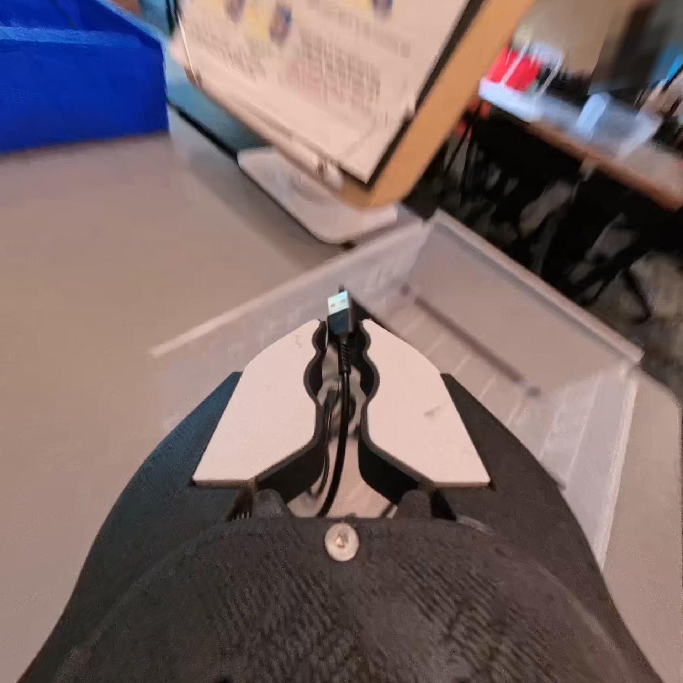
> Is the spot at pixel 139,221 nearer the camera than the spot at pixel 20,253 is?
no
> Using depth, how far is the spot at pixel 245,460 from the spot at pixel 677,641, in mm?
369 mm
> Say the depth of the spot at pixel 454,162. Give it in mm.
2318 mm
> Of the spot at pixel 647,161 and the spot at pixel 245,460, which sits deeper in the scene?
the spot at pixel 647,161
